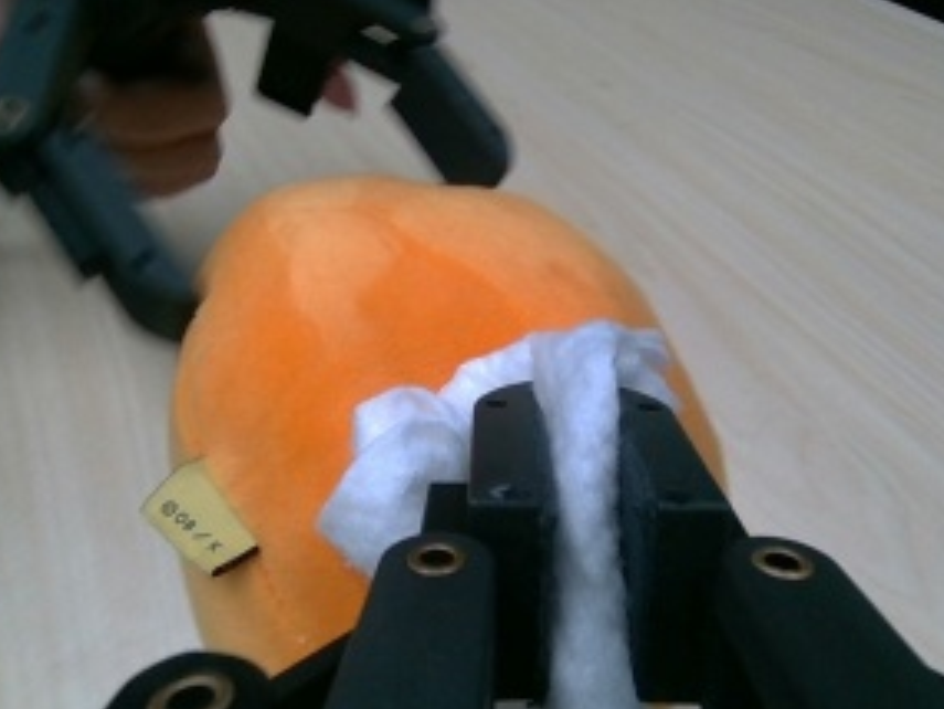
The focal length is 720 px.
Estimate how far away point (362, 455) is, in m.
0.09
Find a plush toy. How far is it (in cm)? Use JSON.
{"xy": [392, 286], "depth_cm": 12.3}
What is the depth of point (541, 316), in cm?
12.0
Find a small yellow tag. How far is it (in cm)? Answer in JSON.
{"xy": [187, 515], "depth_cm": 11.3}
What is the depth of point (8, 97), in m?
0.14
